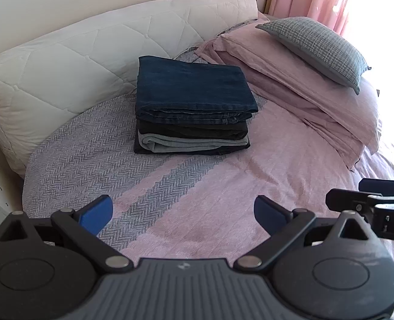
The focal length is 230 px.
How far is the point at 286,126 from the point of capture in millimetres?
709

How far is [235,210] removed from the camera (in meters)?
0.525

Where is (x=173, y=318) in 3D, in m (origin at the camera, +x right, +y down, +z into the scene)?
(-0.005, 0.037, 0.043)

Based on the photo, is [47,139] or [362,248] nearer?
[362,248]

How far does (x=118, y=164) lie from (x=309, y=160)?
0.555 m

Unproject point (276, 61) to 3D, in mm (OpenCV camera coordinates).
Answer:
(291, -352, 726)

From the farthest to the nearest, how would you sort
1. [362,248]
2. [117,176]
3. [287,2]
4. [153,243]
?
[287,2], [117,176], [153,243], [362,248]

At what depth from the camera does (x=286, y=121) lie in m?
0.722

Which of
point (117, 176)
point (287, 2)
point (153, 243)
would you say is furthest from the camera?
point (287, 2)

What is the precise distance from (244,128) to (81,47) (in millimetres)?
516

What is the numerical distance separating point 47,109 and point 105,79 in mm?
201

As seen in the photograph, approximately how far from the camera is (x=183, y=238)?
468 mm

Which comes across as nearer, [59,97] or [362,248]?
[362,248]

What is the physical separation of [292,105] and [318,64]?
7.13 inches

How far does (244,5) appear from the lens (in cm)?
109.6

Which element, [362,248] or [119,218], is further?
[119,218]

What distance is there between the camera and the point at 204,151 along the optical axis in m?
0.602

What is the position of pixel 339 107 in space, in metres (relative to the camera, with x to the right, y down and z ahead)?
(0.485, -0.166, 0.640)

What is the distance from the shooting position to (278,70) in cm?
72.0

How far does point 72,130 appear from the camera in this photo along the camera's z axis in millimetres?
565

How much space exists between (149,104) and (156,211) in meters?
0.236

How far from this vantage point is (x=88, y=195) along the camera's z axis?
0.464m

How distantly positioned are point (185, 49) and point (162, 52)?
131 millimetres
